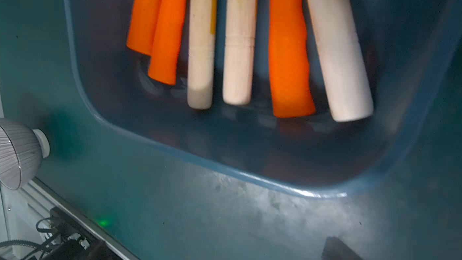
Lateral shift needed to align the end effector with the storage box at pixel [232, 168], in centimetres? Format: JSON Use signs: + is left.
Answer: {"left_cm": -1.5}
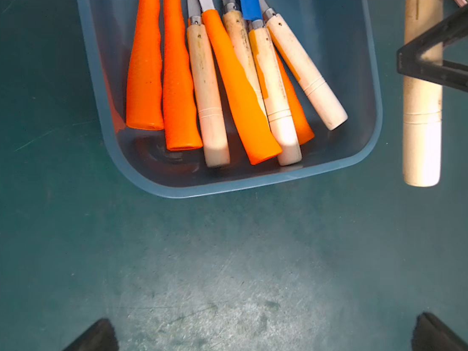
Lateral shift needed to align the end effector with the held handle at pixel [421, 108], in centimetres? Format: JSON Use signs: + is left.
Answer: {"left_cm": -11.2}
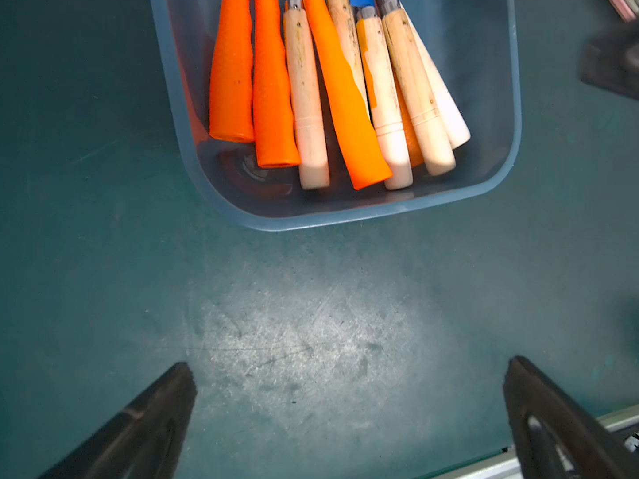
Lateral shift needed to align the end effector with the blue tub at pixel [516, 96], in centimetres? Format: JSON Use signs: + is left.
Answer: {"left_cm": -13.9}
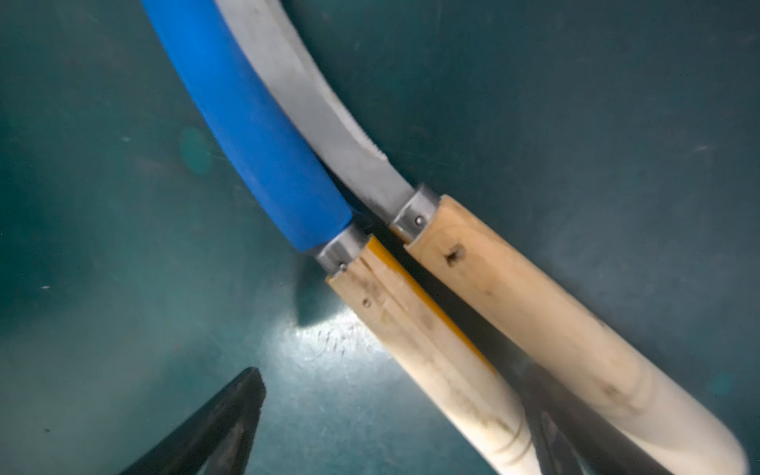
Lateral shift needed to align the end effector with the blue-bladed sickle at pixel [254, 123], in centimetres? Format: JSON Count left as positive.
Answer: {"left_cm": 3.5}
